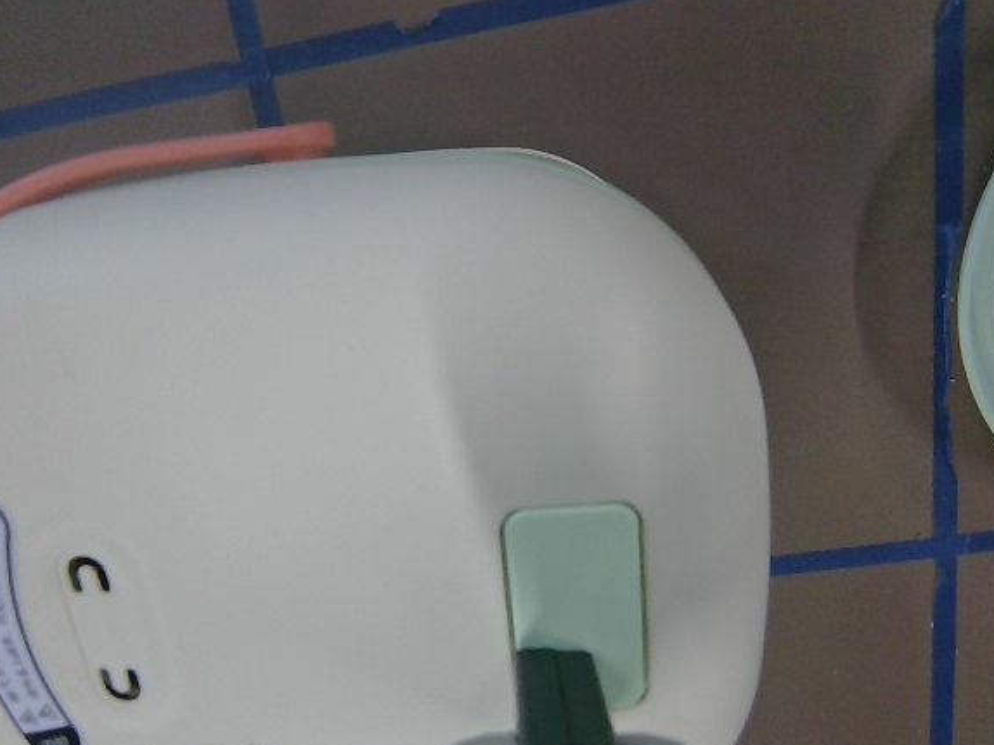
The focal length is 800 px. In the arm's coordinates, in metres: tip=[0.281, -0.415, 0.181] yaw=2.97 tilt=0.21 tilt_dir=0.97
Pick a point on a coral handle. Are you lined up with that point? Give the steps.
Coral handle: pixel (146, 160)
Spot straight below the gripper: (554, 706)
Offset right in the image ≈ -0.090 m
Offset up in the image ≈ 0.106 m
Image right, in the arm's axes = (cos(yaw), sin(yaw)) = (cos(2.97), sin(2.97)) = (-0.985, 0.171)
Image up, in the arm's axes = (-sin(yaw), cos(yaw)) = (-0.171, -0.985)
Move = offset right × image right + offset up × image up = -0.090 × (-0.985, 0.171) + 0.106 × (-0.171, -0.985) = (0.071, -0.120) m
Goal = tip + move = (0.281, -0.415) + (0.071, -0.120) = (0.352, -0.535) m
Distance to move = √(0.071² + (-0.120)²) = 0.139 m
Lined up (within 0.02 m)? 0.139 ≥ 0.02, so no
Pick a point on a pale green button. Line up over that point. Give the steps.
Pale green button: pixel (575, 576)
Spot straight below the gripper: (554, 706)
Offset right in the image ≈ 0.004 m
Offset up in the image ≈ 0.030 m
Image right, in the arm's axes = (cos(yaw), sin(yaw)) = (cos(2.97), sin(2.97)) = (-0.985, 0.171)
Image up, in the arm's axes = (-sin(yaw), cos(yaw)) = (-0.171, -0.985)
Move = offset right × image right + offset up × image up = 0.004 × (-0.985, 0.171) + 0.030 × (-0.171, -0.985) = (-0.009, -0.029) m
Goal = tip + move = (0.281, -0.415) + (-0.009, -0.029) = (0.272, -0.444) m
Distance to move = √((-0.009)² + (-0.029)²) = 0.030 m
Lined up to begin with (within 0.02 m)? 0.030 ≥ 0.02, so no
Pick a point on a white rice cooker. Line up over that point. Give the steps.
White rice cooker: pixel (336, 465)
Spot straight below the gripper: (554, 706)
Offset right in the image ≈ -0.038 m
Offset up in the image ≈ 0.052 m
Image right, in the arm's axes = (cos(yaw), sin(yaw)) = (cos(2.97), sin(2.97)) = (-0.985, 0.171)
Image up, in the arm's axes = (-sin(yaw), cos(yaw)) = (-0.171, -0.985)
Move = offset right × image right + offset up × image up = -0.038 × (-0.985, 0.171) + 0.052 × (-0.171, -0.985) = (0.029, -0.058) m
Goal = tip + move = (0.281, -0.415) + (0.029, -0.058) = (0.310, -0.473) m
Distance to move = √(0.029² + (-0.058)²) = 0.065 m
Lined up to begin with (within 0.02 m)? 0.065 ≥ 0.02, so no
